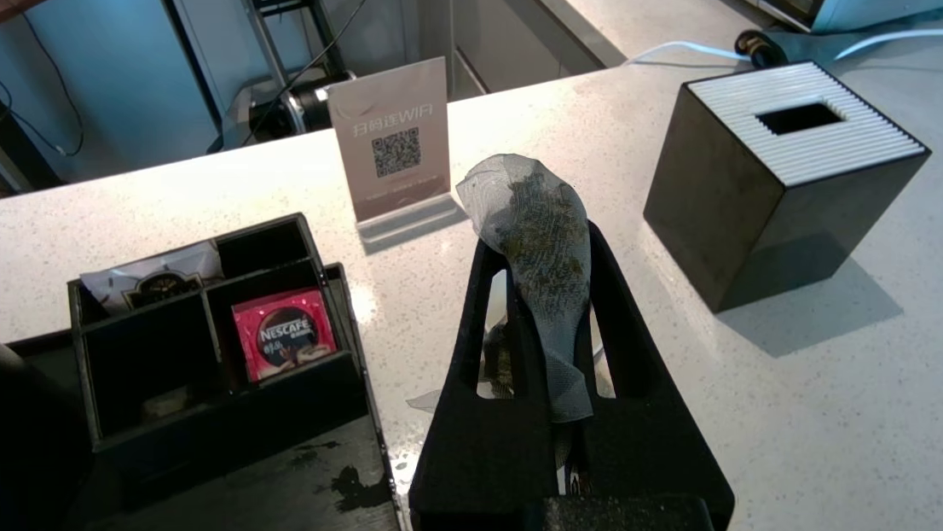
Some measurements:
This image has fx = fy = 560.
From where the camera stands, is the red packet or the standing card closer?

The red packet.

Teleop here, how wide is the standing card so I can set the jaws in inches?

3.8 in.

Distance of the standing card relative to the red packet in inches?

7.7 in.

